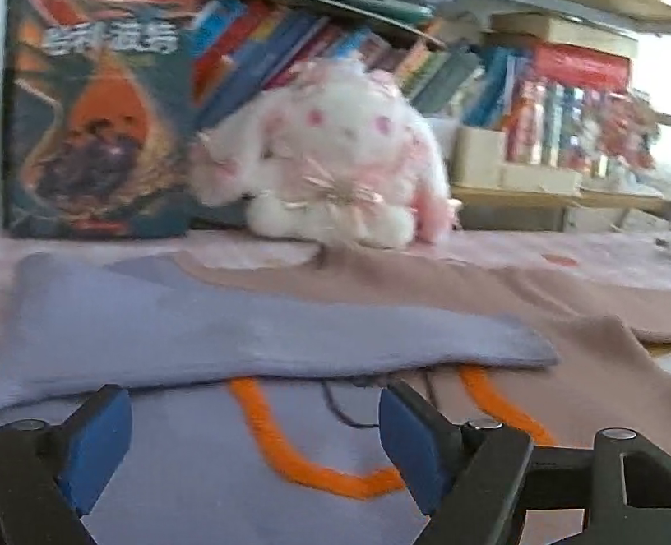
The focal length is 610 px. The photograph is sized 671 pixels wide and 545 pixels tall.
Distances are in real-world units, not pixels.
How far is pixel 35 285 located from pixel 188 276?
0.392 feet

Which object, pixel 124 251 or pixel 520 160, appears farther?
pixel 520 160

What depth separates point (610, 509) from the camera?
0.074 meters

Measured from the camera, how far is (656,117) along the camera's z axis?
84.0 centimetres

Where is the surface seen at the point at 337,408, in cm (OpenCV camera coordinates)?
(0.2, 6.4, 28.5)

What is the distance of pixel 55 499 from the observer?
2.81 inches

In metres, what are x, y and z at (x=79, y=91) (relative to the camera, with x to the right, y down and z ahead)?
(-0.227, -0.162, 0.500)

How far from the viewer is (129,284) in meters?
0.370

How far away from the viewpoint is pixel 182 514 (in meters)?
0.203

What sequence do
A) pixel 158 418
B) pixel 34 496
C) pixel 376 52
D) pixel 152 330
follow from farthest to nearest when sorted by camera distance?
pixel 376 52 > pixel 152 330 > pixel 158 418 > pixel 34 496

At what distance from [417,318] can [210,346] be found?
5.11 inches

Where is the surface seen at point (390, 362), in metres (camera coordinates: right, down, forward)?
(0.029, 0.047, 0.317)

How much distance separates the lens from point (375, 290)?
454 millimetres

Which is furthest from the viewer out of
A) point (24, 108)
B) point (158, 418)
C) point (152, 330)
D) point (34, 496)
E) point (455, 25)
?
point (455, 25)

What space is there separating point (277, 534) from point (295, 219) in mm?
391

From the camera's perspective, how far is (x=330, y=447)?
0.254m

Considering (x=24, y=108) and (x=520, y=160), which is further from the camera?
(x=520, y=160)

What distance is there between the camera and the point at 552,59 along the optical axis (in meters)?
0.792

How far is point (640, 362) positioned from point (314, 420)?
0.217 meters

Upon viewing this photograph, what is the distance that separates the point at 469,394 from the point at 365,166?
0.299m

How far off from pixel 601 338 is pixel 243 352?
0.234 metres

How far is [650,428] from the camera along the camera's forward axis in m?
0.288
